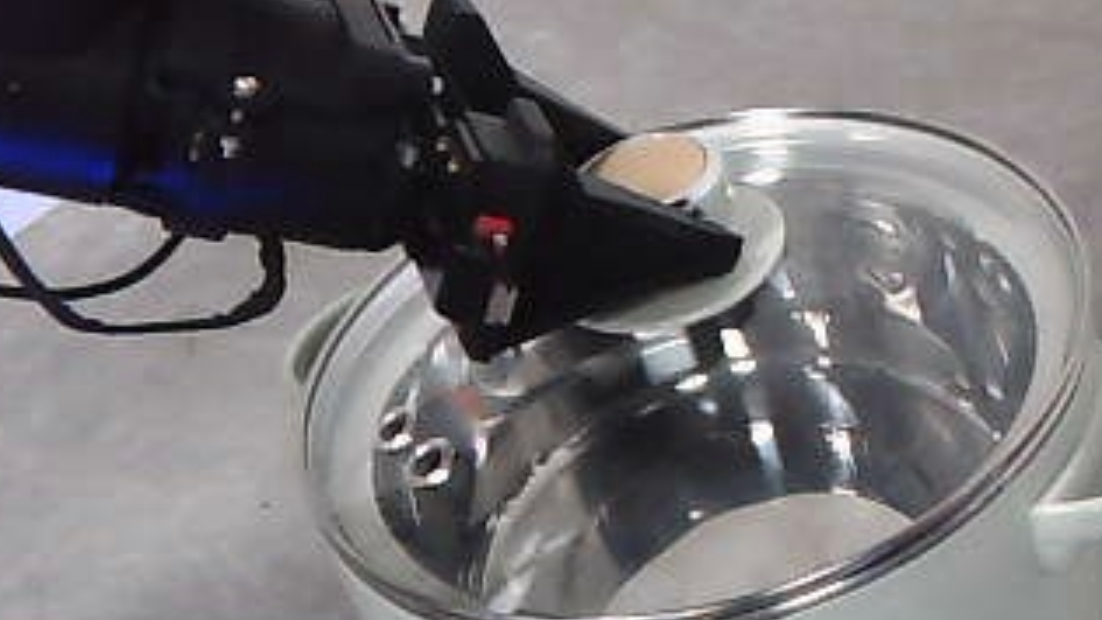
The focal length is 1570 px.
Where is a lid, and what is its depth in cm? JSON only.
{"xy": [641, 478], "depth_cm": 54.6}
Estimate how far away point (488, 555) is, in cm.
49.4
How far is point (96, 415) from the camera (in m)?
0.746
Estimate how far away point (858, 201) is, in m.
0.517
